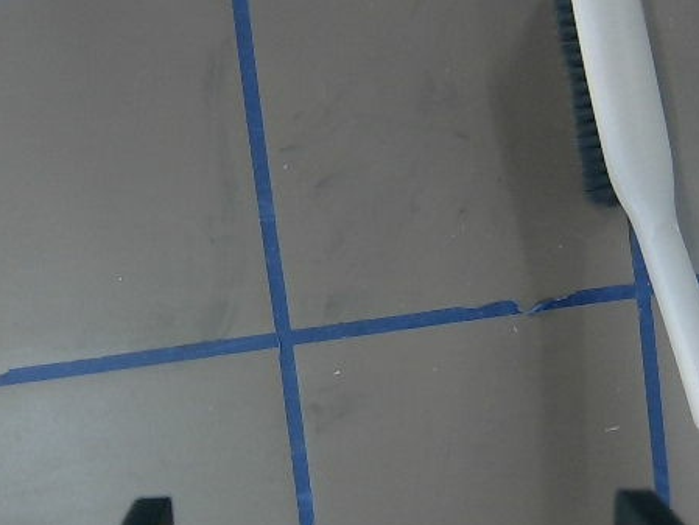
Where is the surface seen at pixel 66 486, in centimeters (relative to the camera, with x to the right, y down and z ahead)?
(-18.2, 14.4, 46.3)

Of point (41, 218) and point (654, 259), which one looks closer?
point (654, 259)

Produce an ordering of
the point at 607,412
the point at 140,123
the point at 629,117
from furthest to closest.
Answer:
1. the point at 607,412
2. the point at 140,123
3. the point at 629,117

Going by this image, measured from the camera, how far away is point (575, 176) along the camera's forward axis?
0.47m

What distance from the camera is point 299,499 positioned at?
473 mm

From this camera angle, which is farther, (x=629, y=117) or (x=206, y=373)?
(x=206, y=373)

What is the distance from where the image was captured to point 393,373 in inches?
18.55

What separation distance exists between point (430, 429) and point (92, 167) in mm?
274

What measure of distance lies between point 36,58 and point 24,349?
0.18 m

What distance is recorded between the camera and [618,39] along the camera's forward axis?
413mm

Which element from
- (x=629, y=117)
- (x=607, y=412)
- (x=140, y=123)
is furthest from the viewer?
(x=607, y=412)

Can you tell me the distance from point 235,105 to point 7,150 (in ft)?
0.47

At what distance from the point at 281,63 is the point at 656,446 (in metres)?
0.35

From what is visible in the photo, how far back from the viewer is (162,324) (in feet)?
1.51

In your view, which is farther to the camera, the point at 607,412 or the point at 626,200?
the point at 607,412

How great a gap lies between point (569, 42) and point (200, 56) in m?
0.23

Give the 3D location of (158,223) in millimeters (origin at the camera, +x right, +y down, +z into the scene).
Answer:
(-121, -25, 454)

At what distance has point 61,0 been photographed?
43.9 cm

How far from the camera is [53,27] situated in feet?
1.44

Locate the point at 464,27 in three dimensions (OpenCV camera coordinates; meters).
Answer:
(0.074, -0.150, 0.456)

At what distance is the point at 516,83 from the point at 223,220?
207 mm

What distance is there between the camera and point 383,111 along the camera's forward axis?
0.46m

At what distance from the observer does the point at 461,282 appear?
47.0 centimetres
